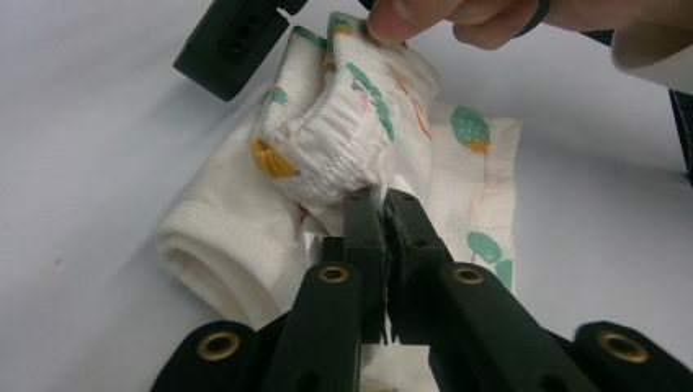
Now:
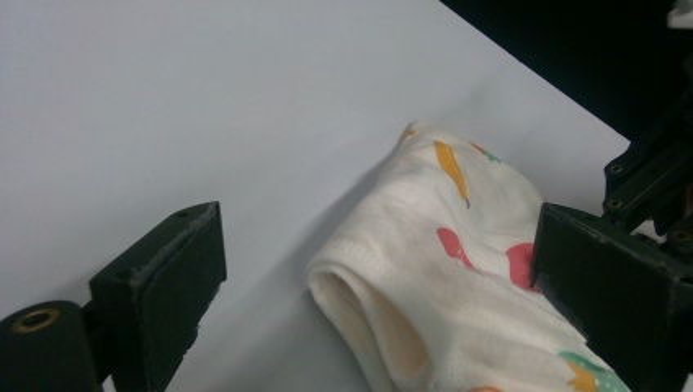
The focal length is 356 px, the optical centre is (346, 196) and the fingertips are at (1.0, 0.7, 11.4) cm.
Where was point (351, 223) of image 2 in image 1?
[193, 182]
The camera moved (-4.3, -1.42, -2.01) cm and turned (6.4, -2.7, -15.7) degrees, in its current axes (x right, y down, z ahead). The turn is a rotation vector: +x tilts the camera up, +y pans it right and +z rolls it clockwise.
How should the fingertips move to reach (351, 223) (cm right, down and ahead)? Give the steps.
In image 1: (193, 182)
Lens distortion: small
With the camera's turn undone = (193, 182) rotated by (-6.4, 2.7, 15.7) degrees = (217, 183)
Disparity in x = 217 − 351 = -134 px
Pixels from centre = 217 − 346 = -129 px
Depth = (focal length × move right − pixels from centre × move ahead) ÷ disparity = (356 × (-4.3) − (-129) × (-2.01)) ÷ (-134) = (-1530.8 − 259.29) ÷ (-134) = -1790.09 ÷ (-134) = 13.4 cm
Right of the camera = (x − centre x) × depth ÷ focal length = (351 − 346) × 13.4 ÷ 356 = 0.2 cm
Down from the camera = (y − centre y) × depth ÷ focal length = (223 − 196) × 13.4 ÷ 356 = 1.0 cm
From the fingertips = (right, down, depth) − fingertips = (0.2, 1.0, 13.4) − (1.0, 0.7, 11.4) = (-0.8, 0.3, 2.0) cm
If I closed now, would that point be between the fingertips? no
